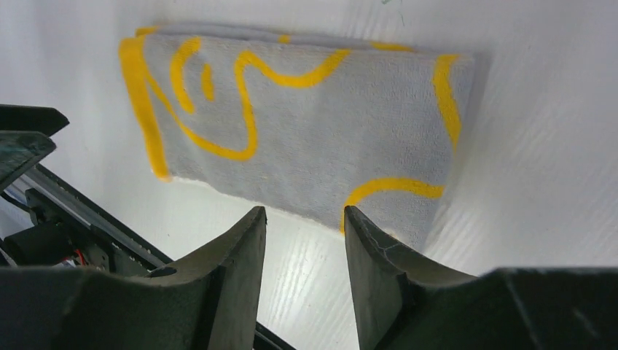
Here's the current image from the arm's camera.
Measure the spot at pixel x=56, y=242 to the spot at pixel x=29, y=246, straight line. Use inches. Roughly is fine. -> 1 inch.
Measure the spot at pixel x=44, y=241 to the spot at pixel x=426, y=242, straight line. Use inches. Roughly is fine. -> 19 inches.
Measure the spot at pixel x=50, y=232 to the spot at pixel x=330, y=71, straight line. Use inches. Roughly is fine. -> 18 inches.
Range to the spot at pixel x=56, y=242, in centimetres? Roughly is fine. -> 43 centimetres.
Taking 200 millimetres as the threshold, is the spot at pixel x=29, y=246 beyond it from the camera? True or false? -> True.
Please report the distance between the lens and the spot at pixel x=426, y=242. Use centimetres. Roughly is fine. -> 21 centimetres.
